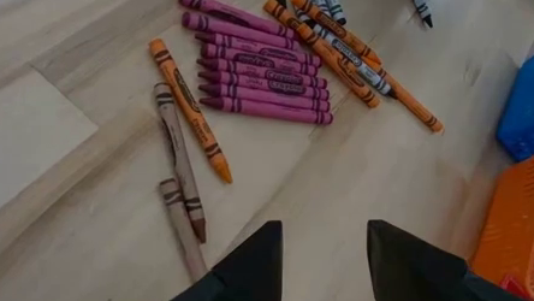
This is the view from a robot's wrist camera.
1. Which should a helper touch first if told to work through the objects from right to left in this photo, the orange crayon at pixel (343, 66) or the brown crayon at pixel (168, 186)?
the orange crayon
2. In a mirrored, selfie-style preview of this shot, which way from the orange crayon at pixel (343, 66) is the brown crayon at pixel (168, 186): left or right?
right
